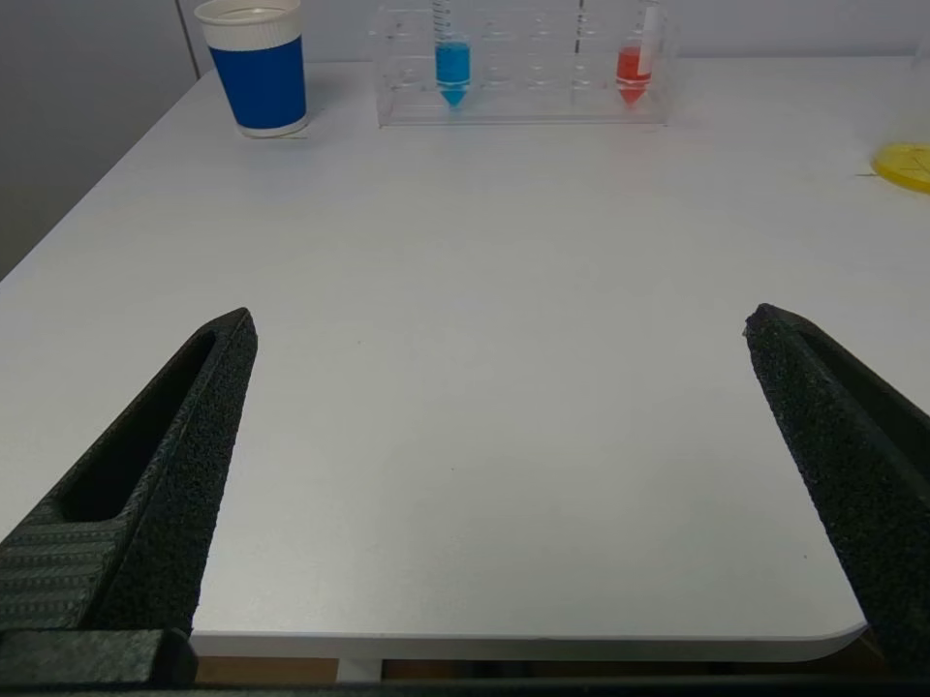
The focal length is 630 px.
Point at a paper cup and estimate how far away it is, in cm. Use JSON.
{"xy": [261, 54], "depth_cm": 45.9}
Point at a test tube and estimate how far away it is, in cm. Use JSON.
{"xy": [450, 42], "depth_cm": 49.5}
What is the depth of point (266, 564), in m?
0.227
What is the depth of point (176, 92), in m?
0.696
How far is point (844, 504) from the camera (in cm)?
9.0
